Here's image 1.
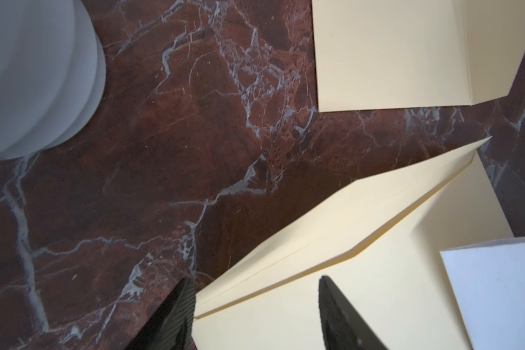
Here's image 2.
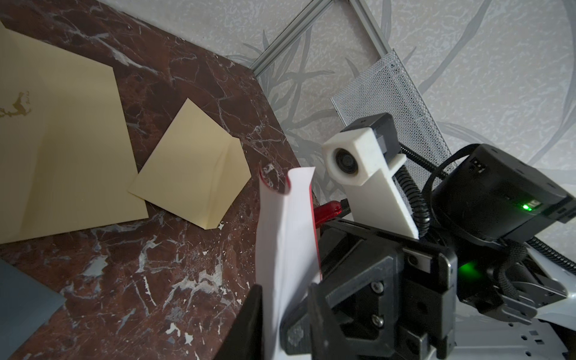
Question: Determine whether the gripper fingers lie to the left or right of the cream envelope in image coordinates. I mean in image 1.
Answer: left

